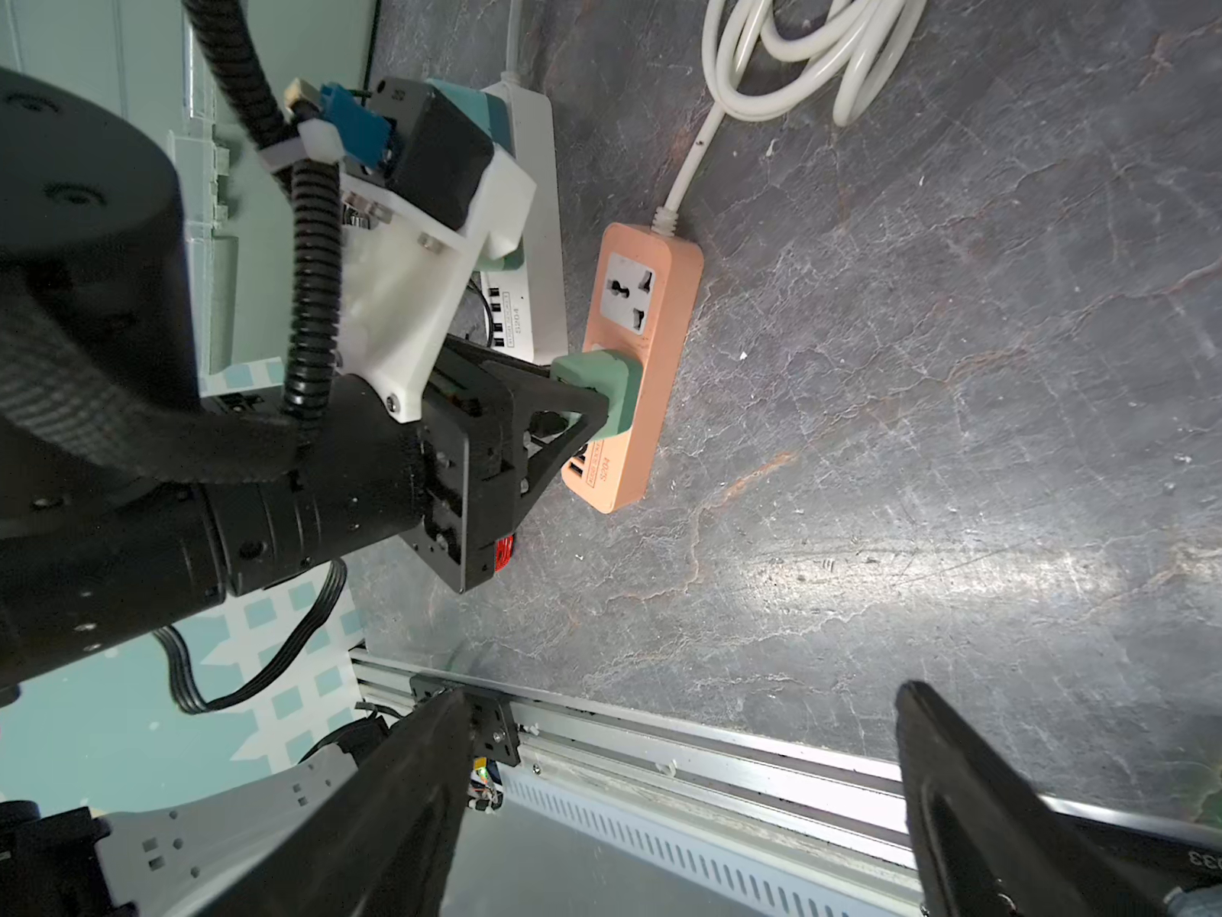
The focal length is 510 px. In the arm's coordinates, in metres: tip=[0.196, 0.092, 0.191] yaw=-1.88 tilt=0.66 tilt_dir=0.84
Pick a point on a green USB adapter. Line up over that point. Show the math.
Green USB adapter: pixel (611, 390)
Going straight down, the gripper lands at: (907, 487)
Offset right in the image: about -0.146 m
Offset up in the image: about 0.037 m
Image right, in the arm's axes = (cos(yaw), sin(yaw)) = (cos(-1.88), sin(-1.88)) = (-0.304, -0.953)
Image up, in the arm's axes = (-sin(yaw), cos(yaw)) = (0.953, -0.304)
Move = offset right * image right + offset up * image up = -0.146 * (-0.304, -0.953) + 0.037 * (0.953, -0.304) = (0.080, 0.128) m
Goal = tip + move = (0.196, 0.092) + (0.080, 0.128) = (0.276, 0.220) m
Distance to move = sqrt(0.080^2 + 0.128^2) = 0.151 m
Lined up before the move (within 0.02 m)? 0.151 >= 0.02, so no
